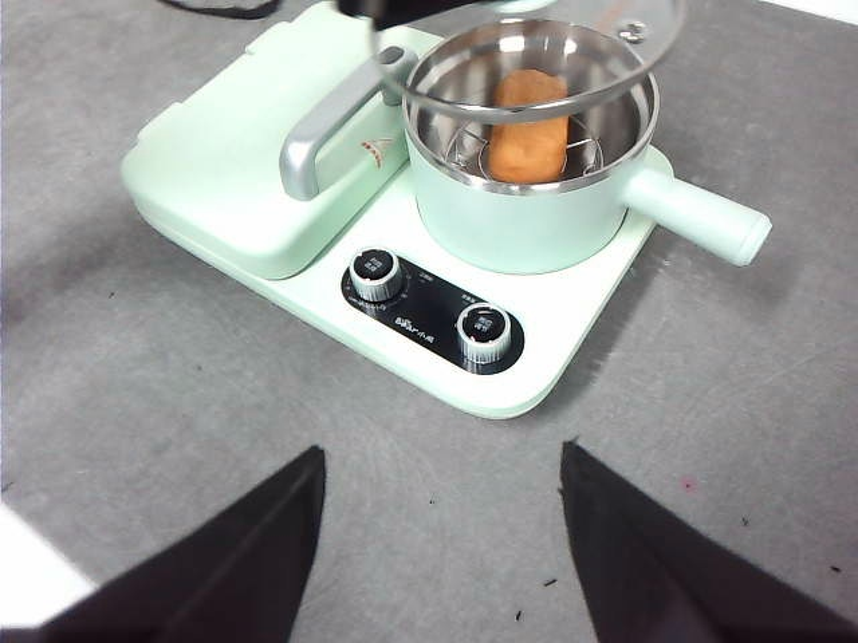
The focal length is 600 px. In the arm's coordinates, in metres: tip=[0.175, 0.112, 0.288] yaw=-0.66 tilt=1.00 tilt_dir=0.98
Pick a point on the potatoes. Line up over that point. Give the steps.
Potatoes: pixel (526, 127)
Going straight down, the gripper lands: below the picture
Offset right in the picture ≈ 0.039 m
Offset up in the picture ≈ 0.262 m
Picture right, in the arm's axes = (cos(yaw), sin(yaw)) = (cos(-0.66), sin(-0.66)) = (0.790, -0.613)
Picture up, in the arm's axes = (-sin(yaw), cos(yaw)) = (0.613, 0.790)
Move = offset right · picture right + offset up · picture up = 0.039 · (0.790, -0.613) + 0.262 · (0.613, 0.790) = (0.191, 0.183) m
Goal = tip + move = (0.175, 0.112) + (0.191, 0.183) = (0.366, 0.295) m
Distance to move = √(0.191² + 0.183²) = 0.265 m
Already lined up (within 0.02 m)? 0.265 ≥ 0.02, so no
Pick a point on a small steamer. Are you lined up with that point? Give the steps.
Small steamer: pixel (516, 221)
Going straight down, the gripper lands: below the picture
Offset right in the picture ≈ 0.030 m
Offset up in the picture ≈ 0.213 m
Picture right, in the arm's axes = (cos(yaw), sin(yaw)) = (cos(-0.66), sin(-0.66)) = (0.790, -0.613)
Picture up, in the arm's axes = (-sin(yaw), cos(yaw)) = (0.613, 0.790)
Move = offset right · picture right + offset up · picture up = 0.030 · (0.790, -0.613) + 0.213 · (0.613, 0.790) = (0.154, 0.150) m
Goal = tip + move = (0.175, 0.112) + (0.154, 0.150) = (0.329, 0.262) m
Distance to move = √(0.154² + 0.150²) = 0.215 m
Lined up (within 0.02 m)? 0.215 ≥ 0.02, so no
